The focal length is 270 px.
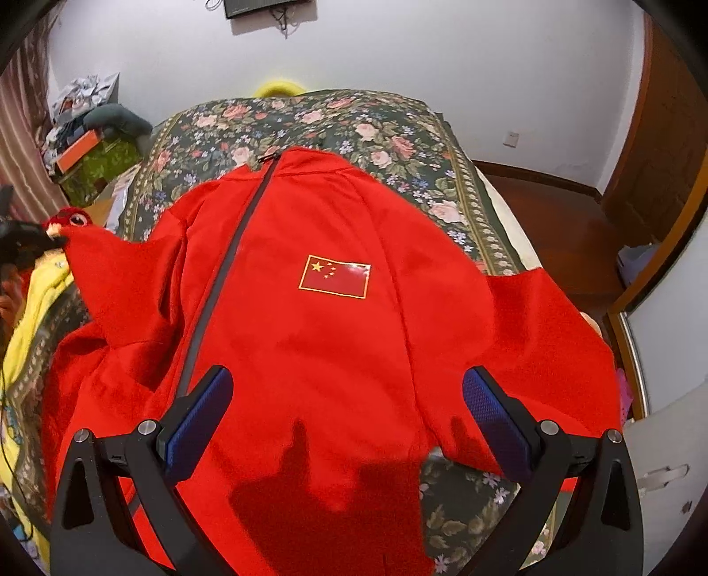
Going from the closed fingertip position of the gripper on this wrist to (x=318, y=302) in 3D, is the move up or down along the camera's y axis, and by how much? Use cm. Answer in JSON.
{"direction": "up", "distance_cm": 2.9}

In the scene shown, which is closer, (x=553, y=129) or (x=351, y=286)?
(x=351, y=286)

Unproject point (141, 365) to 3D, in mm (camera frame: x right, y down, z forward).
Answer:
(-182, 64, 186)

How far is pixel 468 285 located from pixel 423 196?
195 millimetres

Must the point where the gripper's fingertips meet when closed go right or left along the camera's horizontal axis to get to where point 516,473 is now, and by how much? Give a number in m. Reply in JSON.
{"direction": "right", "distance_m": 0.051}

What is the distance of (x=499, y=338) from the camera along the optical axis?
0.205 metres

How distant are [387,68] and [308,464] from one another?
1.413 m

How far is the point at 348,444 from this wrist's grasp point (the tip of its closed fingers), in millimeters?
68

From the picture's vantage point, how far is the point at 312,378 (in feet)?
0.613

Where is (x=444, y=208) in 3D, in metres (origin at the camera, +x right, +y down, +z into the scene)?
(0.147, -0.126, 0.372)

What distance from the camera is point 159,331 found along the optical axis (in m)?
0.202

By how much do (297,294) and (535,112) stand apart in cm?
161.3

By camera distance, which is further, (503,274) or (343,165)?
(343,165)

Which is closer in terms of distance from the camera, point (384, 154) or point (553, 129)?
point (384, 154)

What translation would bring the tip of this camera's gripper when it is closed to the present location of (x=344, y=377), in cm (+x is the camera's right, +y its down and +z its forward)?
(-0.2, 2.3, 5.8)

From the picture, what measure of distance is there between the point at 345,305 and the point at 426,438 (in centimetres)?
12.3

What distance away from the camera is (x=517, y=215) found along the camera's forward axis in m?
1.116

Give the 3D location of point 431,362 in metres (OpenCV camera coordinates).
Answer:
(0.068, 0.054, 0.203)

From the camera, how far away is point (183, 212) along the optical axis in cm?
36.1

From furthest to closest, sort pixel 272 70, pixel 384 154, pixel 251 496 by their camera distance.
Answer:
pixel 272 70 > pixel 384 154 > pixel 251 496

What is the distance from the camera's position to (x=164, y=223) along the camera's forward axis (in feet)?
1.174

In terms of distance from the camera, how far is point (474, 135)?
3.828 feet

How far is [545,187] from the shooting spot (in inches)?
50.02

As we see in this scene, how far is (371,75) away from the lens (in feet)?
3.180

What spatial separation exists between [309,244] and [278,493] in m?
0.214

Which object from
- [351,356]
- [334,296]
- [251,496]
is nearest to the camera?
[251,496]

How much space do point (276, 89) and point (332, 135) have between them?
0.989m
